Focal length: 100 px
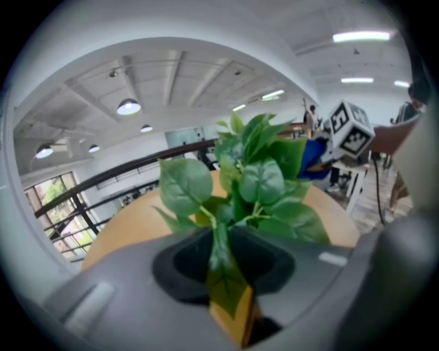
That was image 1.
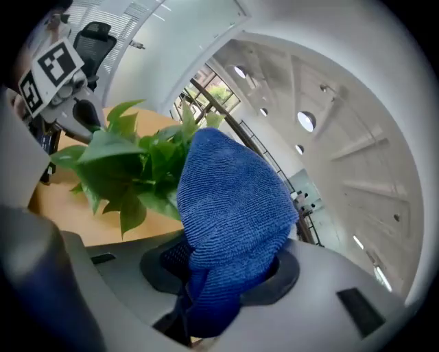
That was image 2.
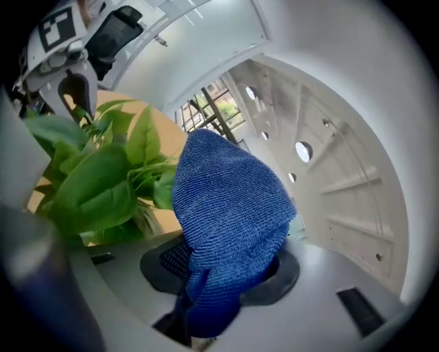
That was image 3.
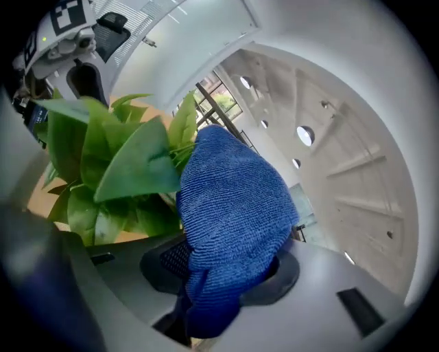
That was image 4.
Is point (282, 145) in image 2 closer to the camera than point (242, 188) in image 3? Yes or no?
no
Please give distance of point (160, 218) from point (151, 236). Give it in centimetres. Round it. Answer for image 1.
6
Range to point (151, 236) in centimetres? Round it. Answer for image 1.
19
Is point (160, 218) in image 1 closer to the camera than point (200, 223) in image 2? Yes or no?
no
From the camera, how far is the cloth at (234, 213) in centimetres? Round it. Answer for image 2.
6
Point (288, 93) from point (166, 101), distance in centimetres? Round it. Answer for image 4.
366
